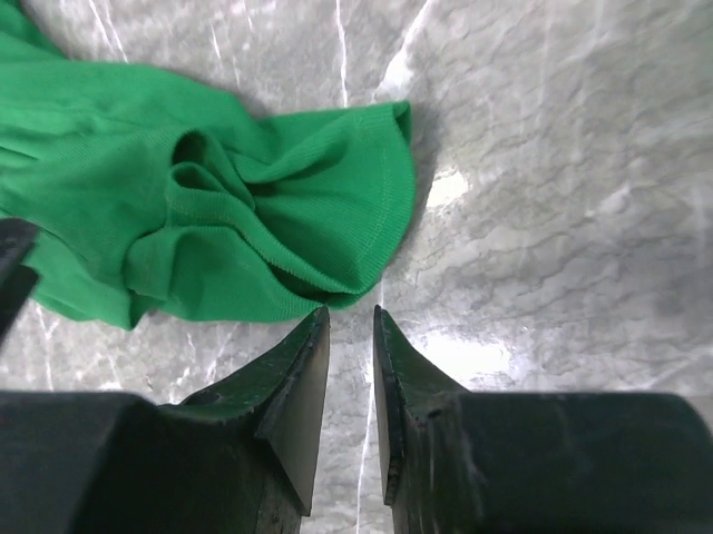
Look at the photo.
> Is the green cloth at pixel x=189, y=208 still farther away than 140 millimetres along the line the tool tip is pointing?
No
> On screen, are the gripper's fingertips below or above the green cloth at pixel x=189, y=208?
Below
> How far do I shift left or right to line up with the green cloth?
Left 78 millimetres
